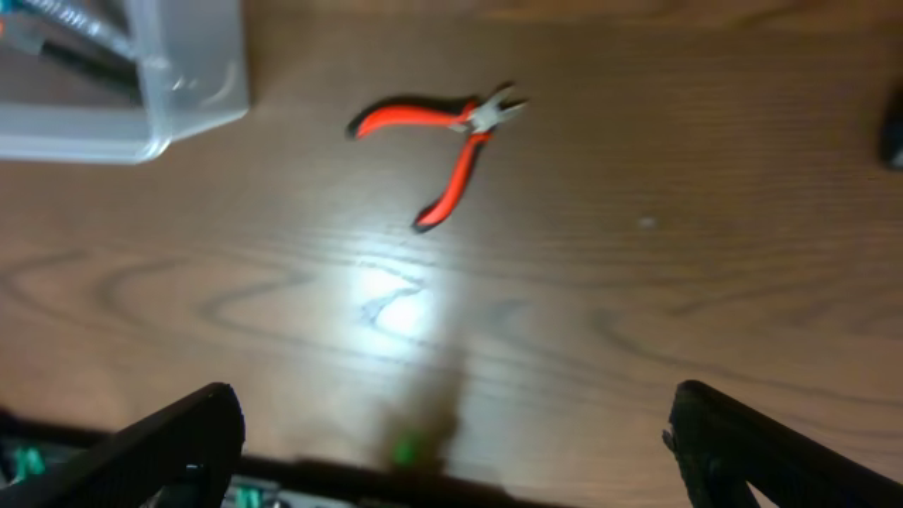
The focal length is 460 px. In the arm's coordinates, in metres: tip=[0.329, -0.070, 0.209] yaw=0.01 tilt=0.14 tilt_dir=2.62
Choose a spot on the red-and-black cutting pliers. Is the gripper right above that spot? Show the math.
Red-and-black cutting pliers: at (469, 117)
Going straight down, the gripper lands at: (491, 188)
Error right in the image ≈ -0.016 m
Error up in the image ≈ 0.045 m
Image right, in the arm's axes = (cos(yaw), sin(yaw)) = (cos(0.01), sin(0.01)) = (1.000, 0.010)
Image up, in the arm's axes = (-sin(yaw), cos(yaw)) = (-0.010, 1.000)
Move = error right * image right + error up * image up = -0.016 * (1.000, 0.010) + 0.045 * (-0.010, 1.000) = (-0.016, 0.045) m
Target = tip + move = (0.329, -0.070) + (-0.016, 0.045) = (0.313, -0.025) m
Distance to move = sqrt((-0.016)^2 + 0.045^2) = 0.048 m
Lined up (within 0.02 m)? 0.048 >= 0.02, so no
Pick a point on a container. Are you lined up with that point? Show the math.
Container: at (48, 99)
Going straight down, the gripper lands at: (491, 188)
Error right in the image ≈ -0.321 m
Error up in the image ≈ 0.053 m
Image right, in the arm's axes = (cos(yaw), sin(yaw)) = (cos(0.01), sin(0.01)) = (1.000, 0.010)
Image up, in the arm's axes = (-sin(yaw), cos(yaw)) = (-0.010, 1.000)
Move = error right * image right + error up * image up = -0.321 * (1.000, 0.010) + 0.053 * (-0.010, 1.000) = (-0.322, 0.050) m
Target = tip + move = (0.329, -0.070) + (-0.322, 0.050) = (0.007, -0.020) m
Distance to move = sqrt((-0.322)^2 + 0.050^2) = 0.326 m
Lined up (within 0.02 m)? 0.326 >= 0.02, so no
